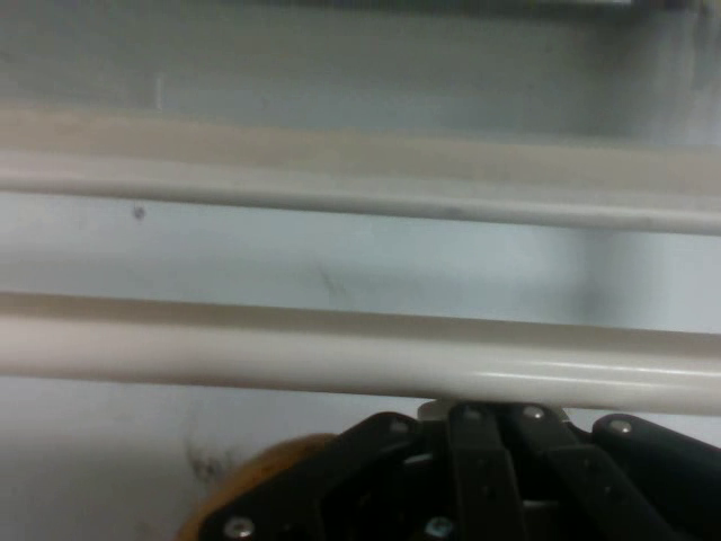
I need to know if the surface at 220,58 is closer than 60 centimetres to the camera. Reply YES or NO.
YES.

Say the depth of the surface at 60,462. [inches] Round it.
11 inches.

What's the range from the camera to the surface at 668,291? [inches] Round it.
13 inches.

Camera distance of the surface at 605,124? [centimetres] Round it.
37 centimetres.

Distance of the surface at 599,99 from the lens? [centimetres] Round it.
37 centimetres.

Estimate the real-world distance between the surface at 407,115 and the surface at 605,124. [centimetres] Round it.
11 centimetres.

